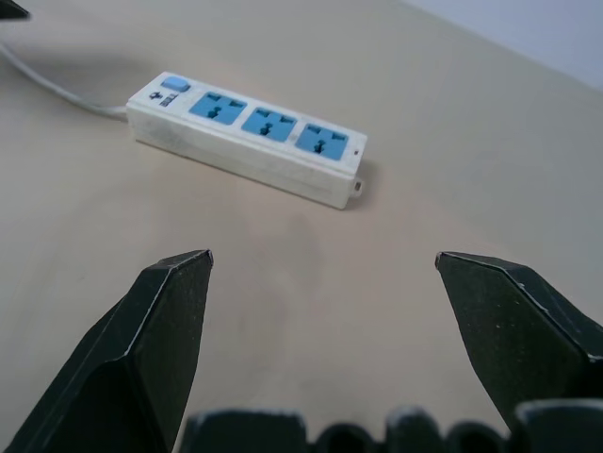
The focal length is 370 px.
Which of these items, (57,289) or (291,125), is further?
(291,125)

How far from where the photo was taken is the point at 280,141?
0.27 metres

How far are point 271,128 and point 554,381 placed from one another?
24.2 centimetres

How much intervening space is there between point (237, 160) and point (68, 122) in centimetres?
14.0

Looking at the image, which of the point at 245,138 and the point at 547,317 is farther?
the point at 245,138

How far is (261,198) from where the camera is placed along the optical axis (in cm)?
27.2

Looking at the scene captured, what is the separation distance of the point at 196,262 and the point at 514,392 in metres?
0.07

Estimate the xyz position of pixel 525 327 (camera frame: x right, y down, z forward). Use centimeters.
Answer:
(4.2, 1.8, 6.7)

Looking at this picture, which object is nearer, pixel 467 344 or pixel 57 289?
pixel 467 344

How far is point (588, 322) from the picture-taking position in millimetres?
62

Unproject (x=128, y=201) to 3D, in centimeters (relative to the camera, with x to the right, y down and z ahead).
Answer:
(-11.3, -1.7, 25.0)

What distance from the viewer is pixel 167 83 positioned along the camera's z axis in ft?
0.93

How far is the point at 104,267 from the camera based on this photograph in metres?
0.21

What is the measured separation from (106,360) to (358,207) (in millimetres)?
240

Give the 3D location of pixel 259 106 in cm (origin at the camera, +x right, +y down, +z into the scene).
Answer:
(-2.9, -9.4, 29.1)

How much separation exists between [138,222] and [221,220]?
54 millimetres

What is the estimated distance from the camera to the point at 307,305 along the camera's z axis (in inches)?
8.74

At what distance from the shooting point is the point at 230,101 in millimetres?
288

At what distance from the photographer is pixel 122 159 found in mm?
274

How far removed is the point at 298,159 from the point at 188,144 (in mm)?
84

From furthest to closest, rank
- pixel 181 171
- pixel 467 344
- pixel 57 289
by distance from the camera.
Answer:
pixel 181 171, pixel 57 289, pixel 467 344

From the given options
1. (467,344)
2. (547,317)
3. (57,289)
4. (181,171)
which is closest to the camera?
(547,317)

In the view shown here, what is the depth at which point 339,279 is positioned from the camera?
238 mm
